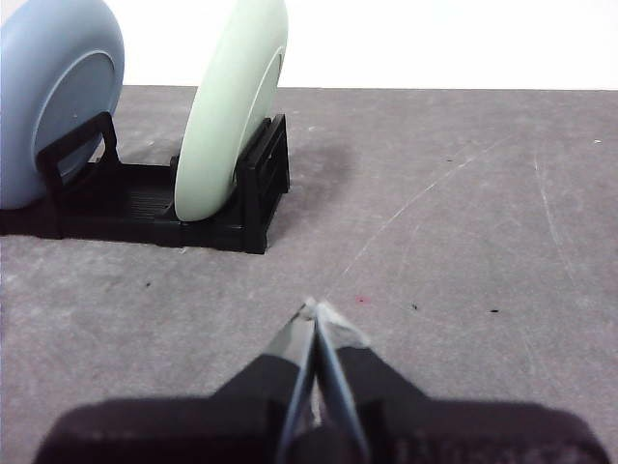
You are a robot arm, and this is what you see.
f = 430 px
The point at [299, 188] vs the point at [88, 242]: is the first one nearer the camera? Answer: no
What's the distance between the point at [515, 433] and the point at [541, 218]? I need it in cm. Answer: approximately 38.1 centimetres
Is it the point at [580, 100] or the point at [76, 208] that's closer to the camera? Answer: the point at [76, 208]
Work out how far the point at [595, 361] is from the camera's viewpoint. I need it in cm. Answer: approximately 26.1 centimetres
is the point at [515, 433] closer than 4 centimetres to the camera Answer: no
